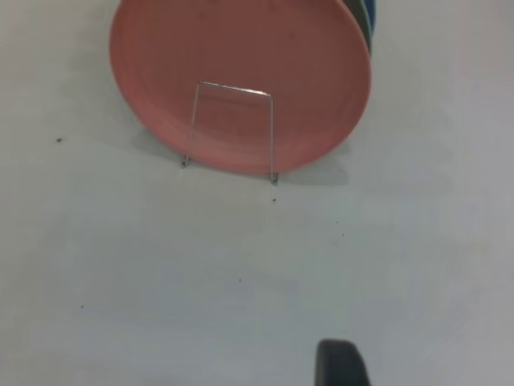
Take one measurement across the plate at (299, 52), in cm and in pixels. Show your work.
Actual size ≈ 20.6 cm
Opposite edges: (120, 87), (369, 87)
Apparent size = 369 − 120 = 249 px
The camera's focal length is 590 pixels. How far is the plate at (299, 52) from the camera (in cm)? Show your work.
Depth = focal length × actual size / apparent size = 590 × 20.6 / 249 = 48.8 cm
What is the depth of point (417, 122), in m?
0.559
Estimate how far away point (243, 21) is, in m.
0.453
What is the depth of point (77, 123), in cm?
55.3
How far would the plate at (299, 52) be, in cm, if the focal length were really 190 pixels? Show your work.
Depth = focal length × actual size / apparent size = 190 × 20.6 / 249 = 15.7 cm
